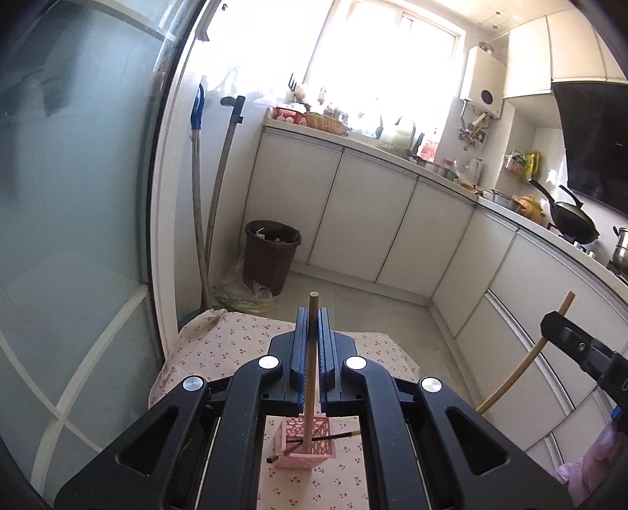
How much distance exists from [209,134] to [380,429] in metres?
0.714

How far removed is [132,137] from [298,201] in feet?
3.271

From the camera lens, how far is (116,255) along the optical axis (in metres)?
0.235

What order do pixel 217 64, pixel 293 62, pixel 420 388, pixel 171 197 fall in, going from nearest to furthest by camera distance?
1. pixel 420 388
2. pixel 171 197
3. pixel 217 64
4. pixel 293 62

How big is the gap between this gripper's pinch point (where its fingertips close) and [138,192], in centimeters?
28.8

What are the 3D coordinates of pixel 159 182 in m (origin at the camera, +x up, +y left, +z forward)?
(0.101, 0.211, 0.271)

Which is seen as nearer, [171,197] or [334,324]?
[171,197]

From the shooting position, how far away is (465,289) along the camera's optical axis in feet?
3.528

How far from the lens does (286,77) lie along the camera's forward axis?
1051mm

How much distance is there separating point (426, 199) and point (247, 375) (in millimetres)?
1264

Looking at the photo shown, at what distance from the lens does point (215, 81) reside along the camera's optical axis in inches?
18.04

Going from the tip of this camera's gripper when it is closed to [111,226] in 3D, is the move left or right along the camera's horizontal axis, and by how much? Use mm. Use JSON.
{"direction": "left", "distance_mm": 242}

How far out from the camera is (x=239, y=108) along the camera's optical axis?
47.0cm

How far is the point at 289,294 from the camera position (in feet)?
3.879

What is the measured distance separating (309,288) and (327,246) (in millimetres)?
240

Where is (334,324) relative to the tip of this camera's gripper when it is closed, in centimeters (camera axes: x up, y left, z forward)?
(-27.8, -9.5, 95.3)

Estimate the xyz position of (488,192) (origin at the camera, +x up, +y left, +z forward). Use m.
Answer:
(0.385, -1.058, 1.154)

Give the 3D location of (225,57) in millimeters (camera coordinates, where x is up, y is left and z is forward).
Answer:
(511, 229, 433)

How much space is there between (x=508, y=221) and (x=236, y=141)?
1.208 meters

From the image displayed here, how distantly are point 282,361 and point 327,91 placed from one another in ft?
6.150

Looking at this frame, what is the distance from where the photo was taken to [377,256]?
1284 mm

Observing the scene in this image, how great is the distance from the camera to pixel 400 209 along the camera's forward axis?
1.166 m

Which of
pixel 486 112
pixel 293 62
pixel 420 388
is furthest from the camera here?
pixel 486 112

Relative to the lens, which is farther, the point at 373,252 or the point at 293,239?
the point at 373,252

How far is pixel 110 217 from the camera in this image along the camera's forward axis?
0.676 ft

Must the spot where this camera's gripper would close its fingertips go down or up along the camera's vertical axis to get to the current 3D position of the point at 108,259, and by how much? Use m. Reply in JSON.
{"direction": "up", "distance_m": 0.031}
